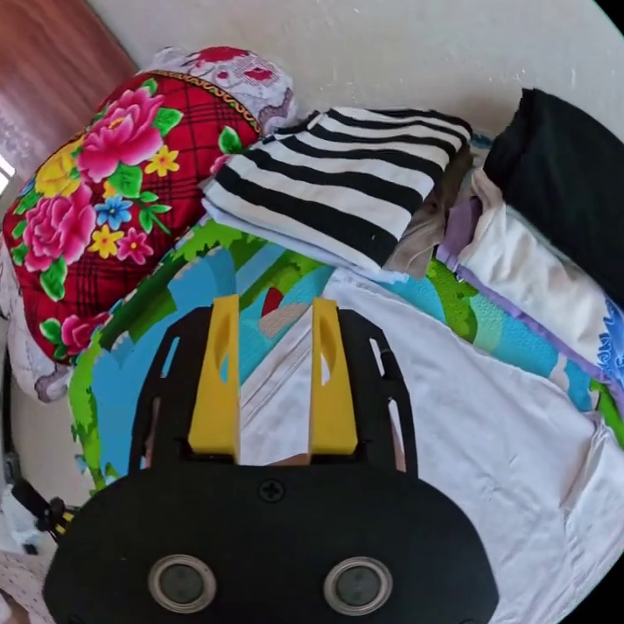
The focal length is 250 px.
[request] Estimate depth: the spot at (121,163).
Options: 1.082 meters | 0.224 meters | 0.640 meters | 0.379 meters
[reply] 0.379 meters
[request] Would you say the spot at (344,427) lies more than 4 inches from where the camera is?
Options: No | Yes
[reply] No
